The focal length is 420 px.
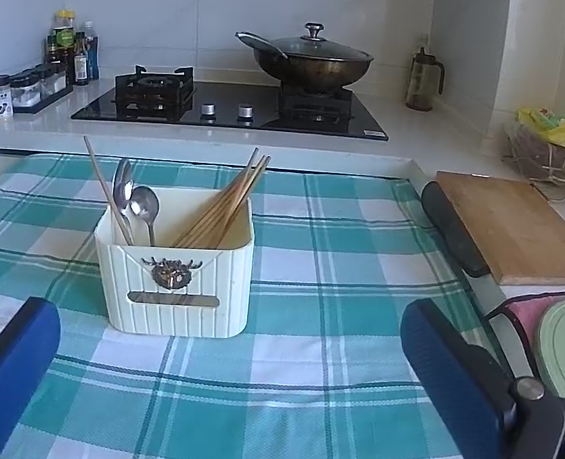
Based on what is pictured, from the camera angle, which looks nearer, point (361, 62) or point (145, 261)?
point (145, 261)

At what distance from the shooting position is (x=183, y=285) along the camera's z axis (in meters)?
0.41

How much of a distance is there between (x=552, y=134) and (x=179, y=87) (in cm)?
90.9

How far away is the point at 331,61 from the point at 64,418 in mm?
875

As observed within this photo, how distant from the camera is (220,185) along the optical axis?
76.3cm

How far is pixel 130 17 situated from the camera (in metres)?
1.16

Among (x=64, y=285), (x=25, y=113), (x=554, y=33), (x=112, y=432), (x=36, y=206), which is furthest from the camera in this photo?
(x=25, y=113)

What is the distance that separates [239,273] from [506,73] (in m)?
0.81

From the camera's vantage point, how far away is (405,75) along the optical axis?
4.244ft

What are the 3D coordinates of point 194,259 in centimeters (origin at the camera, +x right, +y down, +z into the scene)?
(-8.3, 3.0, 39.1)

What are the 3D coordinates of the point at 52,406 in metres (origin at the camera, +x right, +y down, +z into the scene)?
(-0.216, 0.183, 0.336)

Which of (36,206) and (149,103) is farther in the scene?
(149,103)

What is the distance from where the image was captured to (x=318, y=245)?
25.18 inches

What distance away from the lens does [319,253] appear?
2.037 feet

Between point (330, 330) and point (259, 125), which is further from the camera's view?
point (259, 125)

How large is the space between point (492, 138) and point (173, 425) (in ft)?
3.01

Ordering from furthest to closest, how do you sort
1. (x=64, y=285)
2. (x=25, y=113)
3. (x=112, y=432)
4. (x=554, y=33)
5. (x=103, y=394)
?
(x=25, y=113), (x=554, y=33), (x=64, y=285), (x=103, y=394), (x=112, y=432)

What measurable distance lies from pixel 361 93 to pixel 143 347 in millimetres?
1153

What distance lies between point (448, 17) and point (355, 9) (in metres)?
0.31

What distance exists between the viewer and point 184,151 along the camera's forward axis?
32.13 inches

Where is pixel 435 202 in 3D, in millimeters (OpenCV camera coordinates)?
(267, -41, 687)

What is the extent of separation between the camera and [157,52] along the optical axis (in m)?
1.24

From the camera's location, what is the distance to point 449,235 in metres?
0.61
